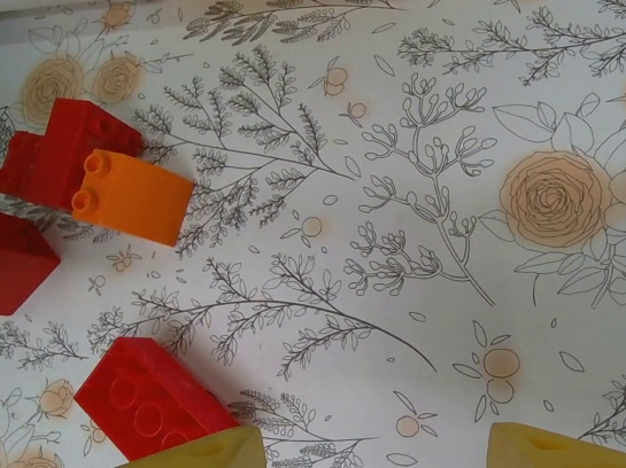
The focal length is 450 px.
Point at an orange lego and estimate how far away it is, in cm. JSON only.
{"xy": [129, 195], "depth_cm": 18.6}
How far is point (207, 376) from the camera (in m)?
0.192
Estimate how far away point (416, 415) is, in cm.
17.0
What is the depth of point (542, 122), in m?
0.176
